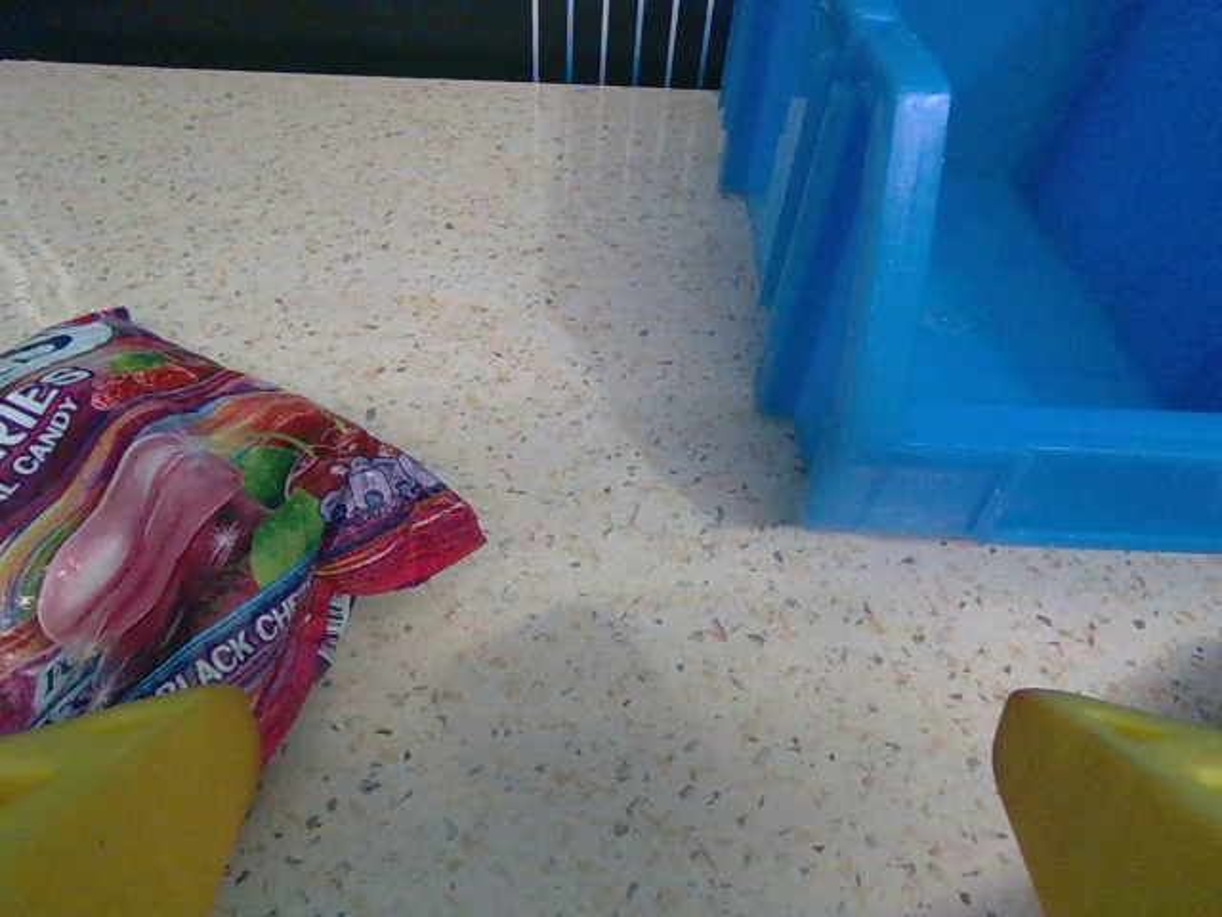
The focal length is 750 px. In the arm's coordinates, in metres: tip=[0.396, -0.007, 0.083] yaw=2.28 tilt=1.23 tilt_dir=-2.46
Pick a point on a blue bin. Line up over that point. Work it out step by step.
Blue bin: at (978, 182)
Going straight down, the gripper lands at: (591, 883)
Offset right in the picture ≈ 0.169 m
Offset up in the picture ≈ 0.289 m
Picture right, in the arm's axes = (cos(yaw), sin(yaw)) = (cos(2.28), sin(2.28)) = (-0.651, 0.759)
Picture up, in the arm's axes = (-sin(yaw), cos(yaw)) = (-0.759, -0.651)
Move = offset right × picture right + offset up × picture up = 0.169 × (-0.651, 0.759) + 0.289 × (-0.759, -0.651) = (-0.329, -0.060) m
Target = tip + move = (0.396, -0.007) + (-0.329, -0.060) = (0.067, -0.067) m
Length of the move = √((-0.329)² + (-0.060)²) = 0.334 m
Lined up already (within 0.02 m)? 0.334 ≥ 0.02, so no
